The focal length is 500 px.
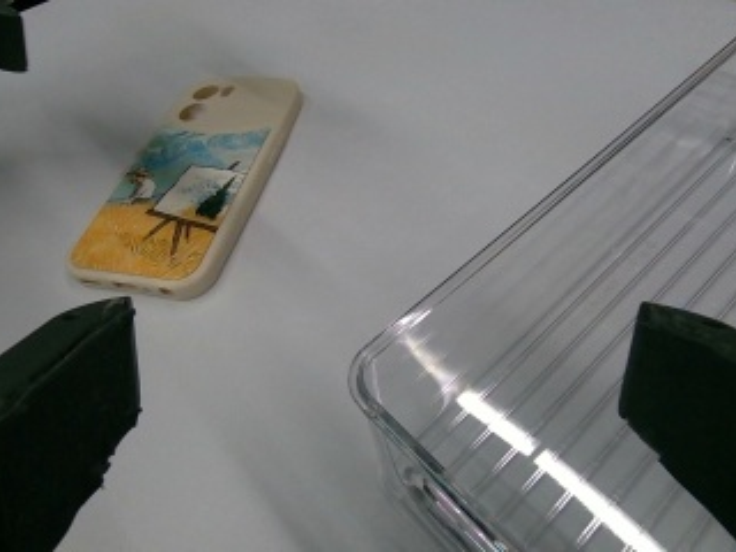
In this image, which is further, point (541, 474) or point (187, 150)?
point (187, 150)

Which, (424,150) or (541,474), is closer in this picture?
(541,474)

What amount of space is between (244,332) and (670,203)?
0.646 ft

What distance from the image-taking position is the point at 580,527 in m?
0.16

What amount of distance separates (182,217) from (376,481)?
0.512 ft

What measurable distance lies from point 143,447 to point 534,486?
0.464 ft

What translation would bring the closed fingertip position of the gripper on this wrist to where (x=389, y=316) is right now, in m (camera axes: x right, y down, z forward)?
(0.009, 0.010, 0.099)

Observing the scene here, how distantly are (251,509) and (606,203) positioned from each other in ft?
0.65

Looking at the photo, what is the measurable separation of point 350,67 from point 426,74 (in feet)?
0.17

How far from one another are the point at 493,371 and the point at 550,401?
0.072 feet

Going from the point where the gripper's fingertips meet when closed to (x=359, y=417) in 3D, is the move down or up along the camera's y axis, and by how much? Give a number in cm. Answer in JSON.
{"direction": "down", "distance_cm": 4.6}

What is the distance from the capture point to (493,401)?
0.18 m

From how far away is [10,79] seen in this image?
385 mm

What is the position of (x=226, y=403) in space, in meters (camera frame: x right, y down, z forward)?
(-0.056, 0.051, 0.194)

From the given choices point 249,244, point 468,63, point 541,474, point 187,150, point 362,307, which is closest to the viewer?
point 541,474

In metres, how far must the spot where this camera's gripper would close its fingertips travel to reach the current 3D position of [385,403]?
0.09

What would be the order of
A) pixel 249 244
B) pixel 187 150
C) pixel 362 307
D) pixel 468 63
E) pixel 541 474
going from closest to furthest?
1. pixel 541 474
2. pixel 362 307
3. pixel 249 244
4. pixel 187 150
5. pixel 468 63

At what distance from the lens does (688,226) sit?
224 mm

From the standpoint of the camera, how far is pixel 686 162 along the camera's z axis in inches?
9.75

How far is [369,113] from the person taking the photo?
0.30 m

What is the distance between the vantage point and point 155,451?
0.605 ft

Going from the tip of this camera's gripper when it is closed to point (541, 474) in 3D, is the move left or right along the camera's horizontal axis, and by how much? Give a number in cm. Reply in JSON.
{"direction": "right", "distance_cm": 5.7}

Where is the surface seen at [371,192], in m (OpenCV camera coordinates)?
(0.001, -0.043, 0.258)

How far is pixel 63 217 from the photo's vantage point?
27.2 cm

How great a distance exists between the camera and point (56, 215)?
27.4cm

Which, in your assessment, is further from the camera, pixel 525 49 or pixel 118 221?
pixel 525 49

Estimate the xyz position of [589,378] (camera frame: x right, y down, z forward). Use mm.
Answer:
(79, 37, 187)
